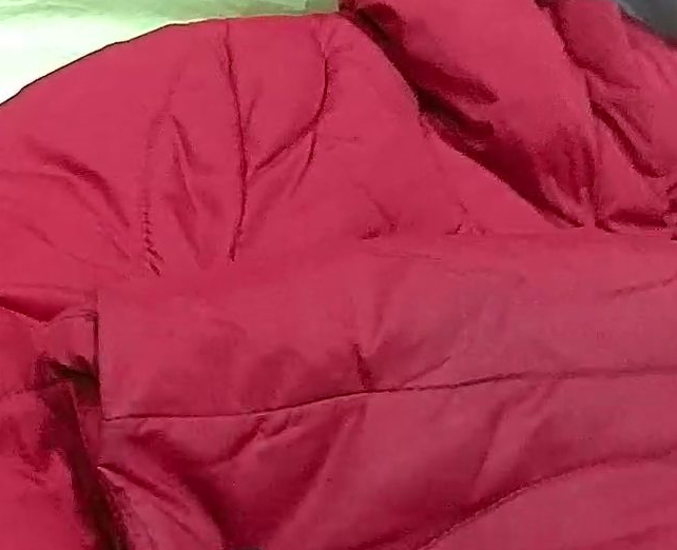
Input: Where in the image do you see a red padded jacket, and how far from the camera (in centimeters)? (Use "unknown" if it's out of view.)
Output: (329, 367), 11.9 centimetres
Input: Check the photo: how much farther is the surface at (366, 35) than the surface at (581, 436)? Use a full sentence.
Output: Depth-wise, the surface at (366, 35) exceeds the surface at (581, 436) by 10.2 centimetres.
